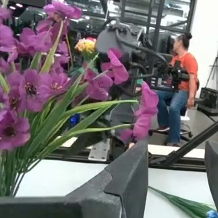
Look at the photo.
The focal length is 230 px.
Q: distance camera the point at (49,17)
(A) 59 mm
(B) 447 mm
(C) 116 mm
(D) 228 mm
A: D
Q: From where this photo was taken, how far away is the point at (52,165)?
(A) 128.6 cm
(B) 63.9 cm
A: B
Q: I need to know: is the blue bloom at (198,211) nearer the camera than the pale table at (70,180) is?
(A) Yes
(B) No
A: A
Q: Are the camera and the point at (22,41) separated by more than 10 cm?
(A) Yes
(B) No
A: A
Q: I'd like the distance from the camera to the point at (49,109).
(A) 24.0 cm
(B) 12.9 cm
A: A
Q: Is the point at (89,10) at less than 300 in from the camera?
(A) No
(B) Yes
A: B
